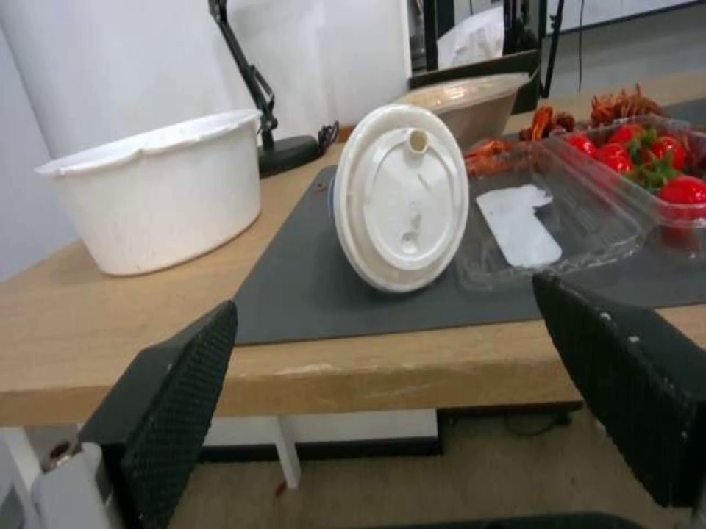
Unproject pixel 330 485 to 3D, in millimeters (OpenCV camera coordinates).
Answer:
(-67, 488, 1072)

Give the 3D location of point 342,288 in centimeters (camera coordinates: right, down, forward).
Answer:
(-0.8, 1.1, 27.3)

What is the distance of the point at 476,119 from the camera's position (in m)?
0.39

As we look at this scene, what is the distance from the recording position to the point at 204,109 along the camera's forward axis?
2.677ft

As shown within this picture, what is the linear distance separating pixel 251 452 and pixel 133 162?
1.05m

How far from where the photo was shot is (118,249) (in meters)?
0.36

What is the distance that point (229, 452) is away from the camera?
4.007ft

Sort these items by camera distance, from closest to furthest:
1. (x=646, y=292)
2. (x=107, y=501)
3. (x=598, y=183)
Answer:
(x=107, y=501) < (x=646, y=292) < (x=598, y=183)

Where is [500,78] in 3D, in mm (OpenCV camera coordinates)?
(196, -190, 474)

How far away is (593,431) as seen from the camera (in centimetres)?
105.2

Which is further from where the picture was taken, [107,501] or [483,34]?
[483,34]

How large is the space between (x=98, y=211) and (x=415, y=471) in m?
0.97

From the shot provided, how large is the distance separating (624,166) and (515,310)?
157 millimetres

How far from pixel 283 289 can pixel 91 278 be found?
0.853 ft

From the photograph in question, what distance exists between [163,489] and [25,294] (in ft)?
1.51

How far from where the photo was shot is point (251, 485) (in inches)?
44.38

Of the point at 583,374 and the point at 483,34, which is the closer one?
the point at 583,374

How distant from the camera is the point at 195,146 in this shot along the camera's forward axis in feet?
1.10

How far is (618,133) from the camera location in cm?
33.2

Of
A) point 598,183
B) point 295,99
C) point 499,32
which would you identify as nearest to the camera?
point 598,183

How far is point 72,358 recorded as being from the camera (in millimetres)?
280

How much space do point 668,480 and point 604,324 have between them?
0.085ft

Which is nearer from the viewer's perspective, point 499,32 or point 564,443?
point 499,32
